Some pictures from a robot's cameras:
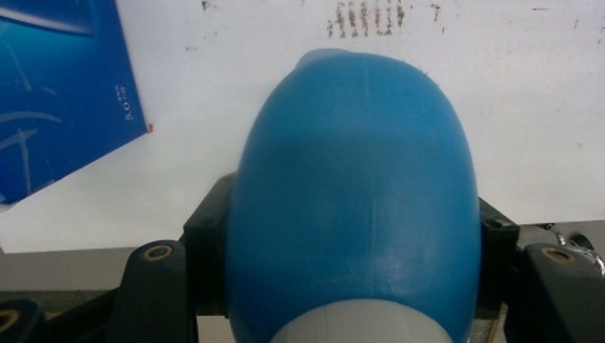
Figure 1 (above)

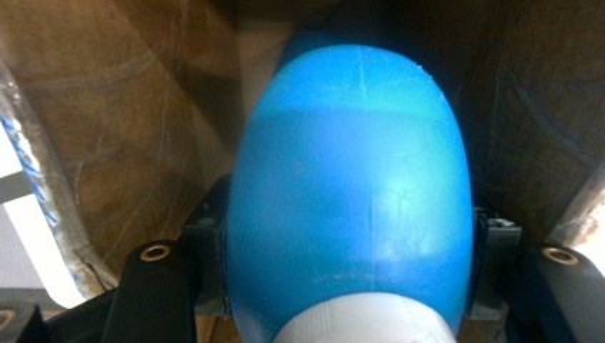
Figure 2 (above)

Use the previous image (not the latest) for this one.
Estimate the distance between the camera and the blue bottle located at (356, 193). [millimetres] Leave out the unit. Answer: 66
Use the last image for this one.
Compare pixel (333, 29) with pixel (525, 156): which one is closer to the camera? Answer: pixel (525, 156)
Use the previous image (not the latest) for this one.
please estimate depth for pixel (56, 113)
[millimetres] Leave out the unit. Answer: 204
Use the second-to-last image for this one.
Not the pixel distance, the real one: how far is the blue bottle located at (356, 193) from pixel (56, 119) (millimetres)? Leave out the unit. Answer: 226
